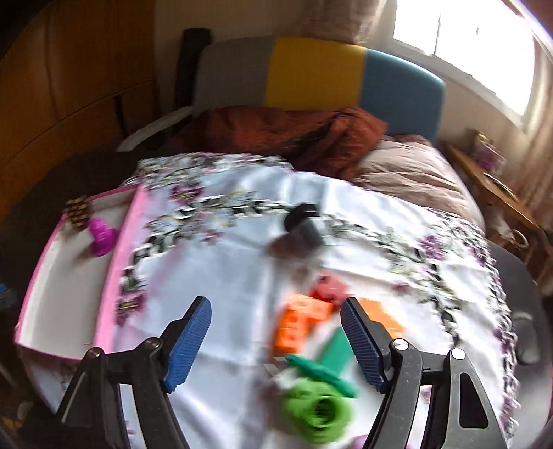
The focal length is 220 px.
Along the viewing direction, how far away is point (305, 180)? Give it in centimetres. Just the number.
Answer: 40.8
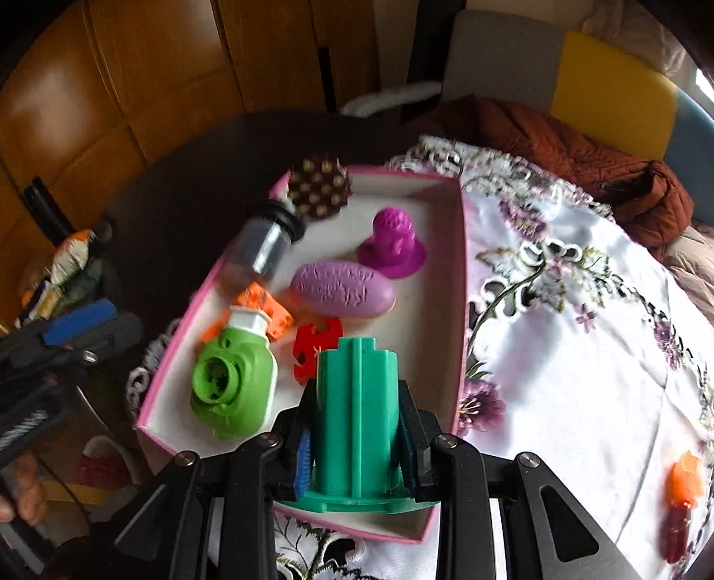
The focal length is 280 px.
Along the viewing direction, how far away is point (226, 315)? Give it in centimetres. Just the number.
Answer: 19.0
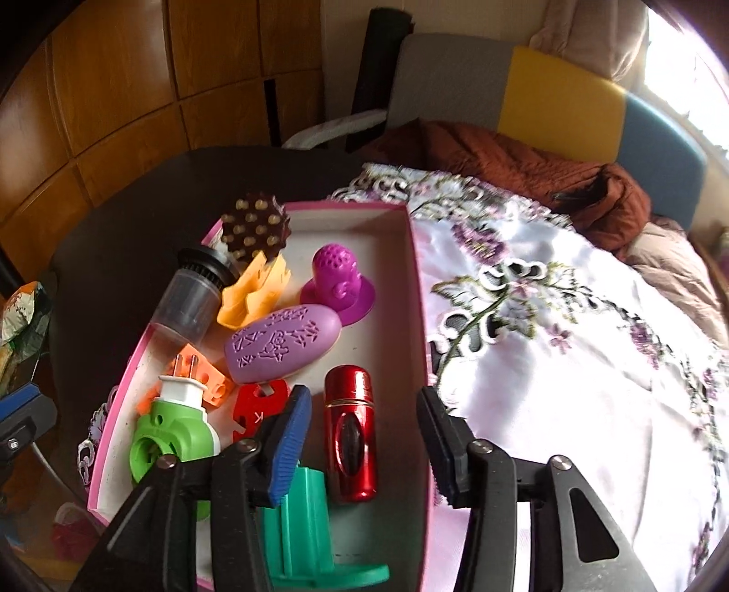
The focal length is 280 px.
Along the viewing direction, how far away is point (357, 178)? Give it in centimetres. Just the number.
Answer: 34.5
